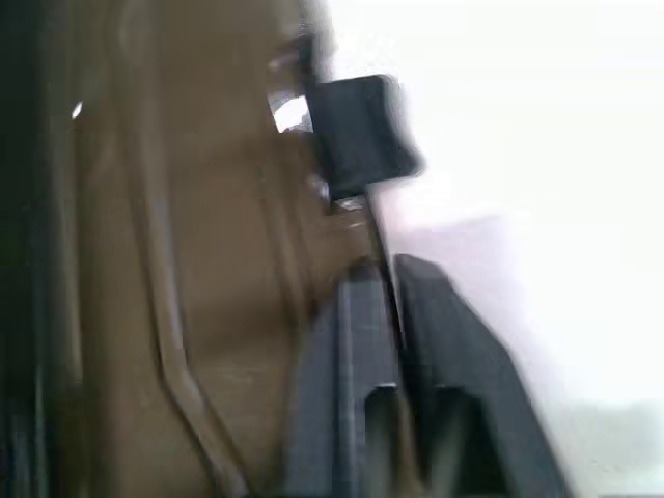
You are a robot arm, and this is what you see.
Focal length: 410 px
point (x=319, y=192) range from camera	4.1 in
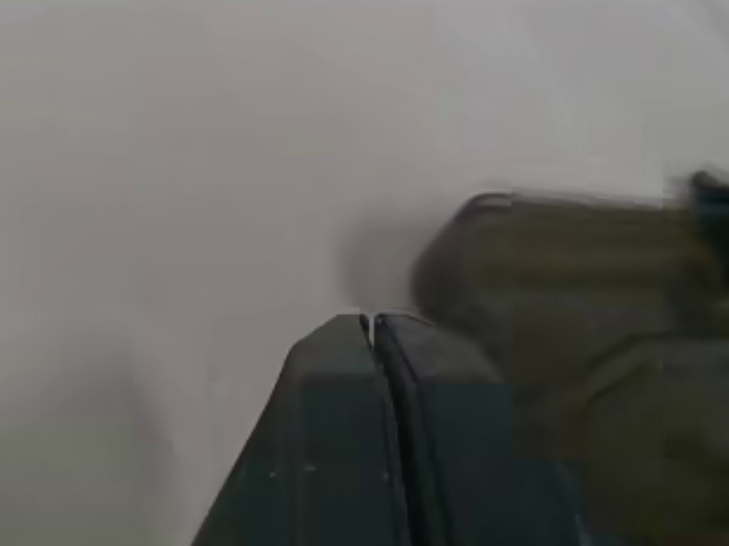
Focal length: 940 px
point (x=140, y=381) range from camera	4.6 in
